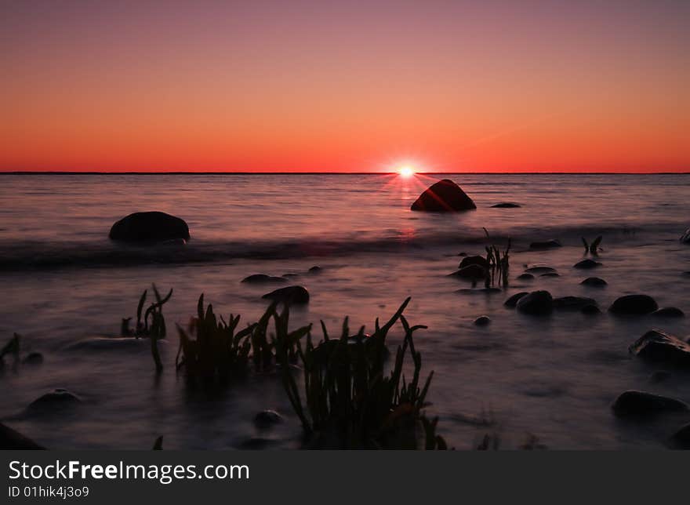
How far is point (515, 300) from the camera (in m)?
6.707
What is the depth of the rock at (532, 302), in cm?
636.7
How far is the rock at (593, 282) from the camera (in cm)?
818.0
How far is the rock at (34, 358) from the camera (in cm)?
477.0
